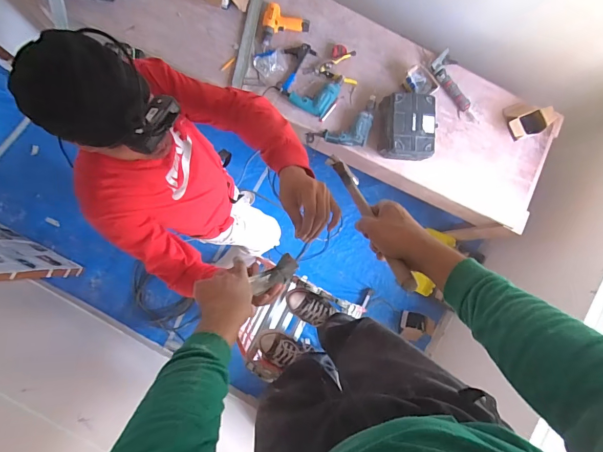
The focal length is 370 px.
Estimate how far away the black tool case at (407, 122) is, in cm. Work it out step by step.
Edge pixels: (407, 92), (407, 160)
True size ≈ 29.4 cm
Size in the image = 160 - 92 = 68 px
Distance from the camera = focal length · true size / size in the image = 370 · 29.4 / 68 = 160.0 cm
